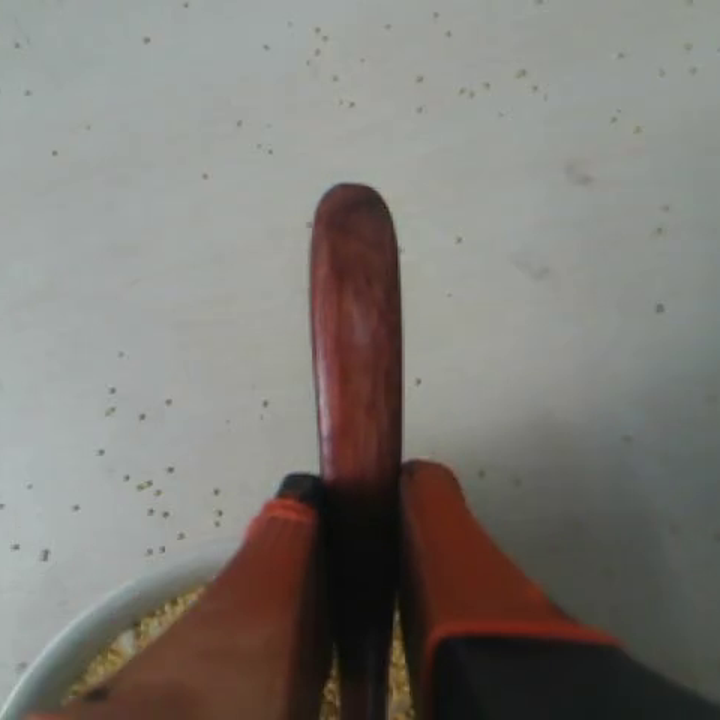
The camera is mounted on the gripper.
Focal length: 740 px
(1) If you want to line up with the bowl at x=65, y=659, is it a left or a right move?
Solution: left
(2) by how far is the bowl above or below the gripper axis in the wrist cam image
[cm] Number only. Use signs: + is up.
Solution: -3.9
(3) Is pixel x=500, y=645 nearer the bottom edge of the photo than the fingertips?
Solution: yes
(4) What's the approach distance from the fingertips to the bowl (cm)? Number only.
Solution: 1.5
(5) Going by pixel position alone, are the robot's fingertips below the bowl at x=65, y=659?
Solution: no
